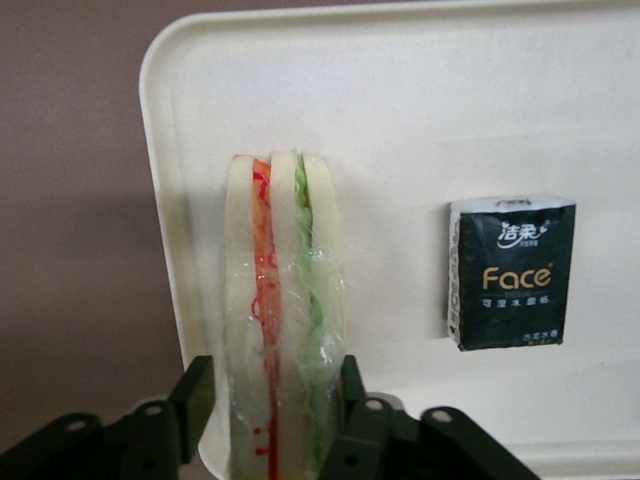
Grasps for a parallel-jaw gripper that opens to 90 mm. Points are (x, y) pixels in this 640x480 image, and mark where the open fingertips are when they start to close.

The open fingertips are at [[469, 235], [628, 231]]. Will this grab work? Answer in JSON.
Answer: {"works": false, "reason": "finger_hits_object"}

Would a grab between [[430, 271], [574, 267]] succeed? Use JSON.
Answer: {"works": true}

